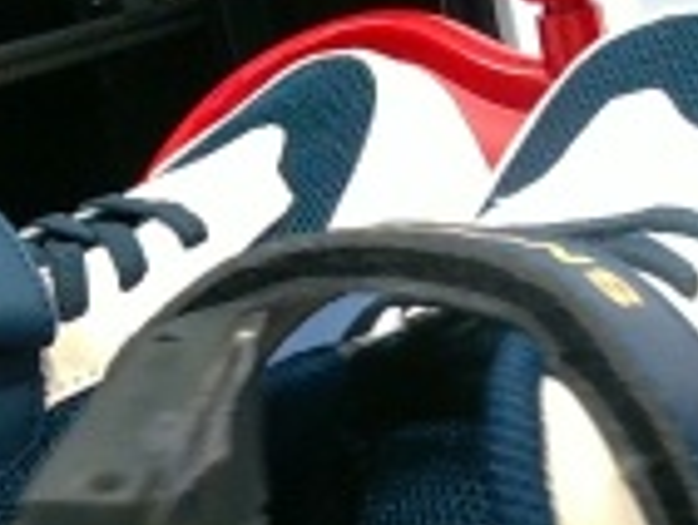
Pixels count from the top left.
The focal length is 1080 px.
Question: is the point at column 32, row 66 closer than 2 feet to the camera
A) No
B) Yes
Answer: A) No

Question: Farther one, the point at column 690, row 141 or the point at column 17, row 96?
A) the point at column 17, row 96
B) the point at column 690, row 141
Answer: A) the point at column 17, row 96

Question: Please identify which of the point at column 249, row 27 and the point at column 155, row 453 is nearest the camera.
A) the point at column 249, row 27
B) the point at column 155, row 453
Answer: B) the point at column 155, row 453

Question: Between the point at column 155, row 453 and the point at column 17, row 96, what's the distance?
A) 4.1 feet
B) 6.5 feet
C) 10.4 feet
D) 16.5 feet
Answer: A) 4.1 feet

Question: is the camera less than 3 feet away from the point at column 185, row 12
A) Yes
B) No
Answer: B) No

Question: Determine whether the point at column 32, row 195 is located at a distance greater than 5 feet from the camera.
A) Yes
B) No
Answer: B) No

